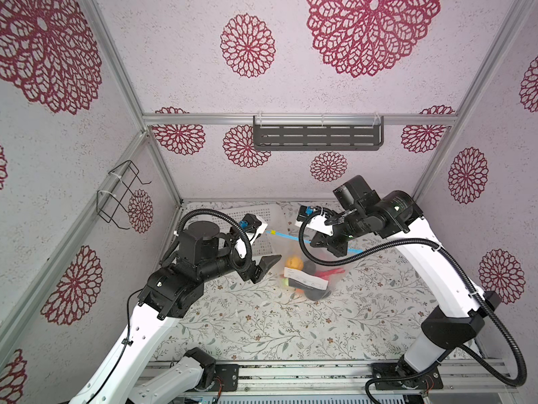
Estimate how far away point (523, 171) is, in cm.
71.6
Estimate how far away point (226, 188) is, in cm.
121.8
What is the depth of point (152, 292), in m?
0.425
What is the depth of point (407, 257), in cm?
46.8
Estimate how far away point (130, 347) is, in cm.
39.2
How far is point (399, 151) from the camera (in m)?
1.085
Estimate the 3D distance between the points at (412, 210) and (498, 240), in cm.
57.6
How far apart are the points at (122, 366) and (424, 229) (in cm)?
54.6
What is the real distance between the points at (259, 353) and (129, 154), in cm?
80.3
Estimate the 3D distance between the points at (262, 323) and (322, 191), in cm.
70.0
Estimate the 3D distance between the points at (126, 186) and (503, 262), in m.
1.227
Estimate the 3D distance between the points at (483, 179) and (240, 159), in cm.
92.7
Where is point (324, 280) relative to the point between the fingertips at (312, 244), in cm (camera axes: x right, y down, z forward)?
4.4, 11.3, 6.5
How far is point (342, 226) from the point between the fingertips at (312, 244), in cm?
13.9
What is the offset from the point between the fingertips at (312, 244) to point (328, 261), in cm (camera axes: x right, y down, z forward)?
1.1, 1.7, -19.6
